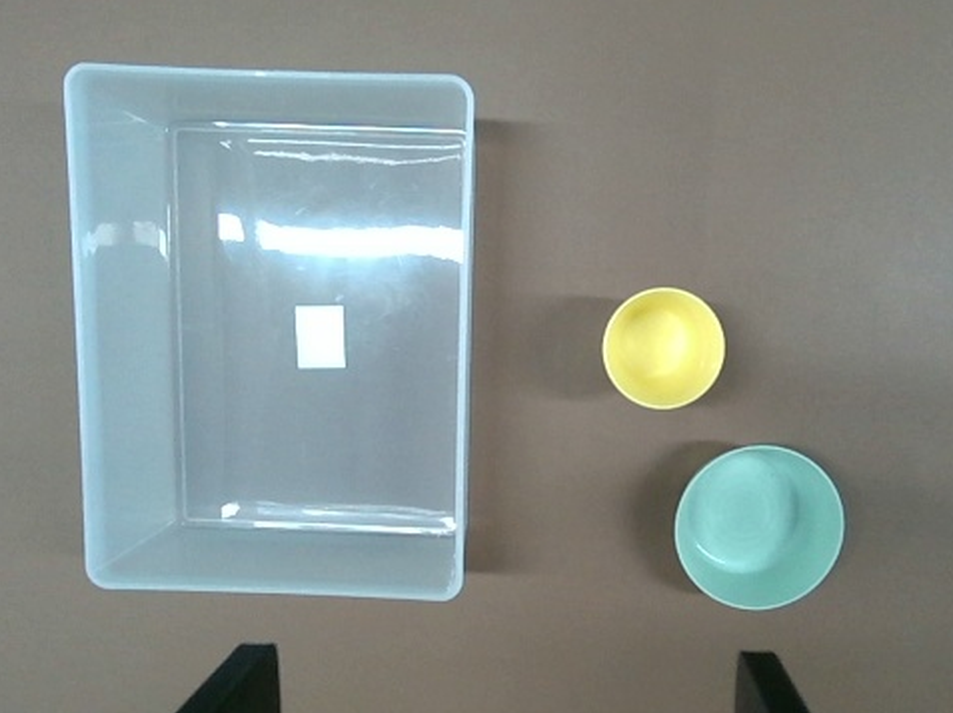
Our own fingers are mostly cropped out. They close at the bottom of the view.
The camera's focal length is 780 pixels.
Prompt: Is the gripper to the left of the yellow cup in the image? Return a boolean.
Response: True

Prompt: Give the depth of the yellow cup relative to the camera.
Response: 564 mm

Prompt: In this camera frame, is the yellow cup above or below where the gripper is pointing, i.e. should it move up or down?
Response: Up

